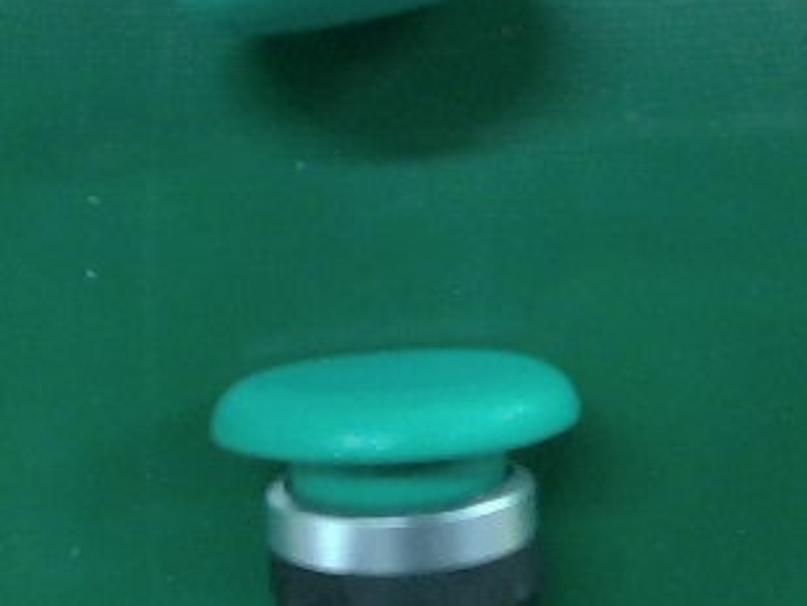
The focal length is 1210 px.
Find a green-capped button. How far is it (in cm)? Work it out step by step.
Location: (395, 429)
Opposite edges: (212, 432), (560, 432)
Size in pixels = 560 - 212 = 348 px
True size: about 3.8 cm
Depth = focal length * true size / size in pixels = 1210 * 3.8 / 348 = 13.2 cm
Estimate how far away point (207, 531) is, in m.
0.146
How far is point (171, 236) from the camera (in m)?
0.141
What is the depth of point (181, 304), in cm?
14.2
